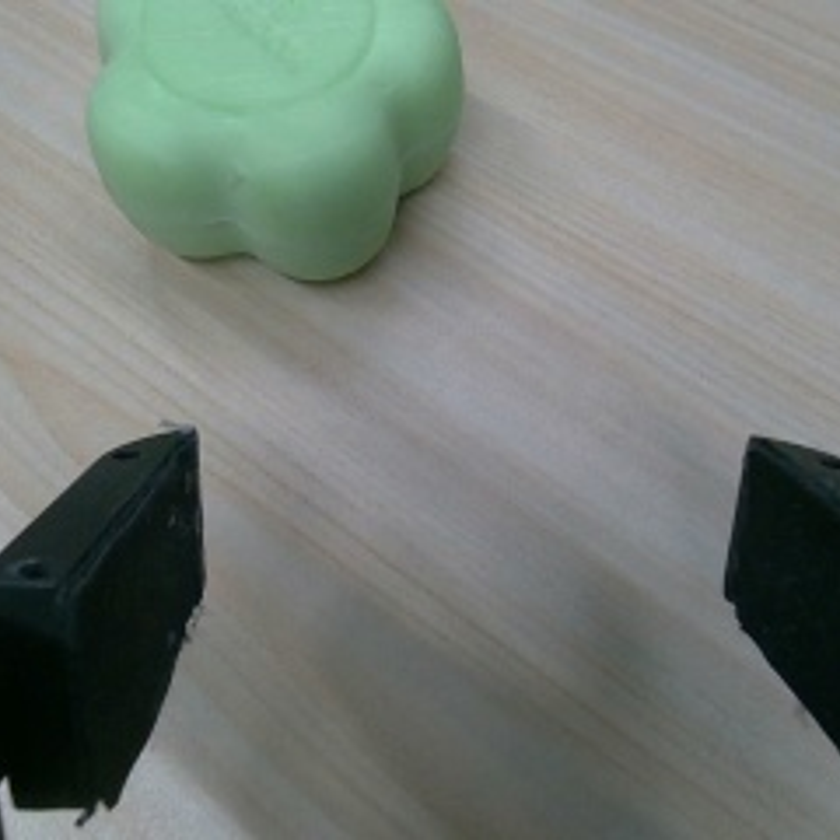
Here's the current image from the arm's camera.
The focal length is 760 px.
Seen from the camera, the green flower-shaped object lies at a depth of 11.6 centimeters.
